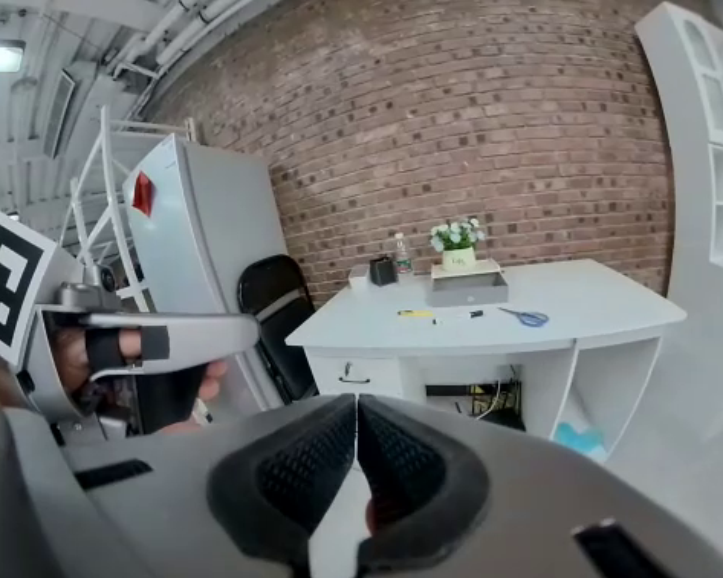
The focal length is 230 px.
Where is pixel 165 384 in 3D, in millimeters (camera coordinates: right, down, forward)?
(-120, 60, 110)

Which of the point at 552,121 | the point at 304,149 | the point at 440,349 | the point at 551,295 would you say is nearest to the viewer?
the point at 440,349

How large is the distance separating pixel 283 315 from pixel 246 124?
3.741ft

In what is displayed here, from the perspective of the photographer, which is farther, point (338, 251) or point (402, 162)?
point (338, 251)

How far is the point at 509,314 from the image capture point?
1.887 feet

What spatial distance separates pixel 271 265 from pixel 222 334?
95.9 centimetres

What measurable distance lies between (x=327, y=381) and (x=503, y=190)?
1072mm

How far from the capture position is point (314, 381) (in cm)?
105.7

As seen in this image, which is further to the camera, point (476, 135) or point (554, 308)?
point (476, 135)

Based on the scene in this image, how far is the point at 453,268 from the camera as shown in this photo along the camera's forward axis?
804 millimetres

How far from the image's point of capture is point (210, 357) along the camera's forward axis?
0.120 m

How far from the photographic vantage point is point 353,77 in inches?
33.82

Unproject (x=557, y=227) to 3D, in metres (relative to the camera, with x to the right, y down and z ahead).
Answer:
(0.890, -0.277, 0.833)

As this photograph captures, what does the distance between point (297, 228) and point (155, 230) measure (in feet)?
2.309

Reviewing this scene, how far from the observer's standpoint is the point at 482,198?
906 mm

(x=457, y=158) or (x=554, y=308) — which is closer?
(x=554, y=308)

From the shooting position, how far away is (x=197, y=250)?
2.309 ft

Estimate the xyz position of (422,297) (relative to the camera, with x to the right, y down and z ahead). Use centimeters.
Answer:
(22.7, 3.2, 83.1)

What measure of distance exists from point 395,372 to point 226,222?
2.785 feet

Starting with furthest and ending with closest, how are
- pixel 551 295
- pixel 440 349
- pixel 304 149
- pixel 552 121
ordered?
pixel 304 149
pixel 552 121
pixel 551 295
pixel 440 349

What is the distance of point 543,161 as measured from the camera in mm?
759

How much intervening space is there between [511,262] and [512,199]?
288mm

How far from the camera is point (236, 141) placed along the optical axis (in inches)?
45.21
